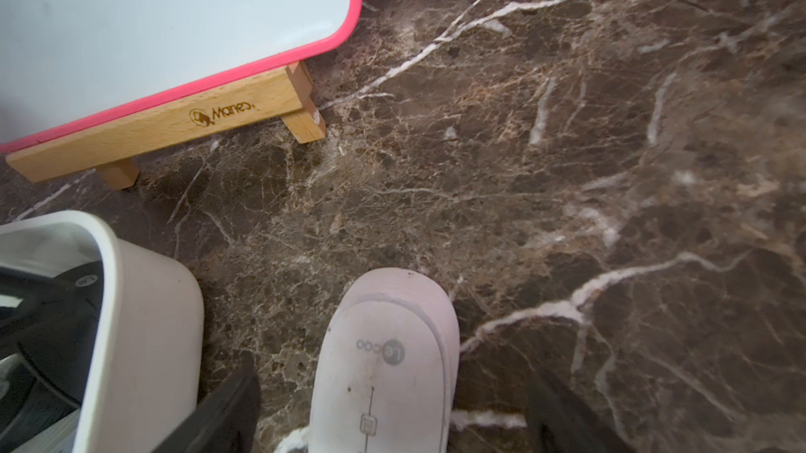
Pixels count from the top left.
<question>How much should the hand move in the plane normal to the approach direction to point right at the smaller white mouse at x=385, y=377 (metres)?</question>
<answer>0.001 metres left, then 0.026 metres down.</answer>
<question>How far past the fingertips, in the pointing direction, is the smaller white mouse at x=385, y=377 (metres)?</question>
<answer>0.023 metres.</answer>
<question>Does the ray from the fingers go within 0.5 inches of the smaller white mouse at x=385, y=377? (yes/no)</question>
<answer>No.</answer>
